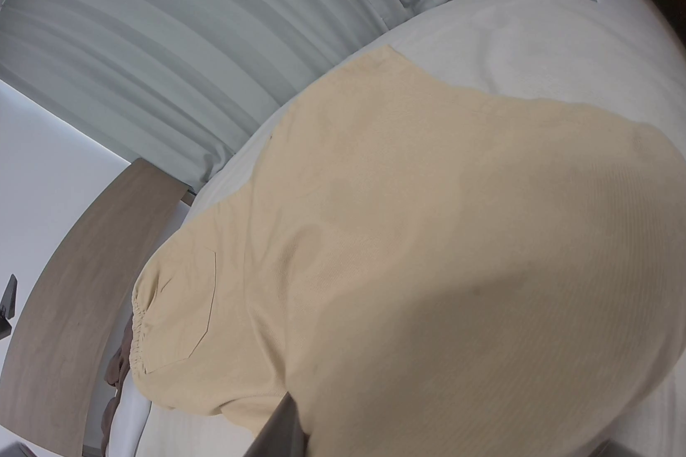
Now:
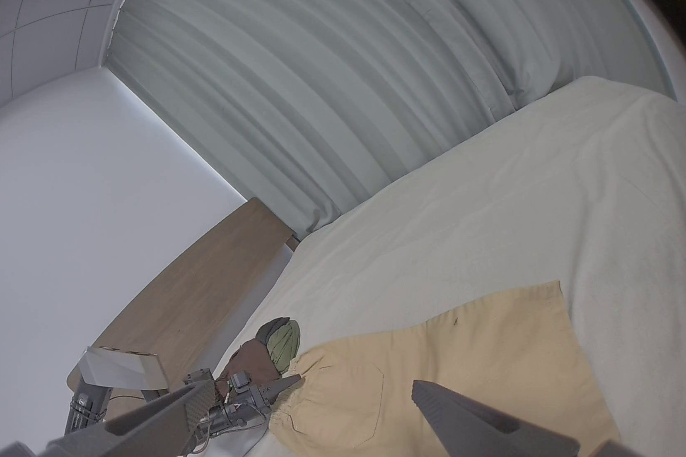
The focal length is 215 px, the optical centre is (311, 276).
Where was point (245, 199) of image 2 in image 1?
[129, 162]
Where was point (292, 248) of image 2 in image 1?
[188, 204]
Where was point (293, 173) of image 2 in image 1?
[174, 120]
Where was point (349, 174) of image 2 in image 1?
[235, 108]
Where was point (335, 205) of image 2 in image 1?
[226, 146]
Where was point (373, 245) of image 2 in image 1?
[251, 161]
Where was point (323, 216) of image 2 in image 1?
[217, 161]
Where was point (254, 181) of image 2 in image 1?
[135, 139]
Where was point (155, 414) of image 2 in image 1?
on the gripper
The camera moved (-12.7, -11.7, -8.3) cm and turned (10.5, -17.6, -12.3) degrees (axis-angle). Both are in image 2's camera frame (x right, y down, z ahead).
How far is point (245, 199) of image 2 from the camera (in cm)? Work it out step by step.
In image 1: (129, 162)
Lens distortion: too large to triangulate
Depth ≈ 145.9 cm
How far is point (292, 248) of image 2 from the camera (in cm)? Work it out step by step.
In image 1: (188, 204)
Lens distortion: too large to triangulate
Depth ≈ 151.3 cm
